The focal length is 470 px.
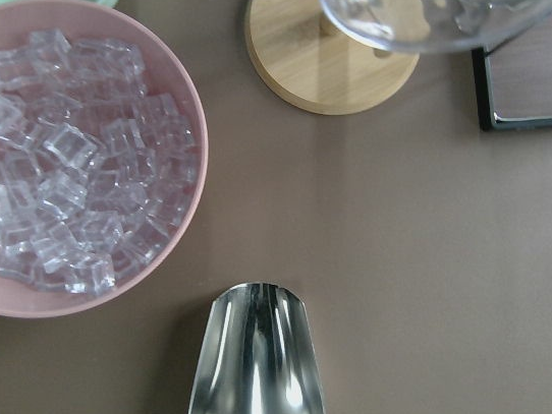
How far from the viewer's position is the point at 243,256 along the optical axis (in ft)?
1.303

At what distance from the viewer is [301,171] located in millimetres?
407

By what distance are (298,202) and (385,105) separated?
0.387 ft

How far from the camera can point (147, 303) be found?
0.389m

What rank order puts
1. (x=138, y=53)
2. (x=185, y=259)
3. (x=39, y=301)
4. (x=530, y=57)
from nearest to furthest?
1. (x=39, y=301)
2. (x=138, y=53)
3. (x=185, y=259)
4. (x=530, y=57)

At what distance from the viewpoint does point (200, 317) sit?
391 millimetres

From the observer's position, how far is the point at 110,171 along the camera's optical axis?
37.3 cm

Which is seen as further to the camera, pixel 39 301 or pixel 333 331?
pixel 333 331

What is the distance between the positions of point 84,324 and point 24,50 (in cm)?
21.7

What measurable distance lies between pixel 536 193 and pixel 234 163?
0.886 feet

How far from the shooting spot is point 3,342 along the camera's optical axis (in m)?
0.380

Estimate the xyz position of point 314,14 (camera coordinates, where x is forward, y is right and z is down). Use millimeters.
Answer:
(415, 34, -171)

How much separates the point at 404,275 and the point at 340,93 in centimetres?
16.8

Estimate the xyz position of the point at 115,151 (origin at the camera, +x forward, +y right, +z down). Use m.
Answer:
(0.373, -0.127, -0.044)

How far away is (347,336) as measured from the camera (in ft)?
1.300

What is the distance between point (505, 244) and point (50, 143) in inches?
15.26

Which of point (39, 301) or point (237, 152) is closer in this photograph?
point (39, 301)

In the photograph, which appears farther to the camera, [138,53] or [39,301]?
[138,53]

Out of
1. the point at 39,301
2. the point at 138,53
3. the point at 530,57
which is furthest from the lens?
the point at 530,57

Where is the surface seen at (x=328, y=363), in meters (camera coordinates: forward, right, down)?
(0.393, 0.044, 0.130)

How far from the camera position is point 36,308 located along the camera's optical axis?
0.326 metres

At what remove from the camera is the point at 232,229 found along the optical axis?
39.9cm

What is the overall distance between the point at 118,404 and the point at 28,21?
302 mm
